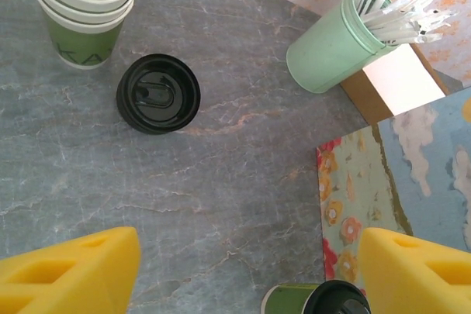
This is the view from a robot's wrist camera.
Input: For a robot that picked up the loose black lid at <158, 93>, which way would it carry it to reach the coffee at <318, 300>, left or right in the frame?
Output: Right.
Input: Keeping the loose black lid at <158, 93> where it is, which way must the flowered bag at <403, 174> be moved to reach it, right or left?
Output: Left.
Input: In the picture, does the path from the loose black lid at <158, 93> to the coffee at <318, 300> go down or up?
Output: Down.
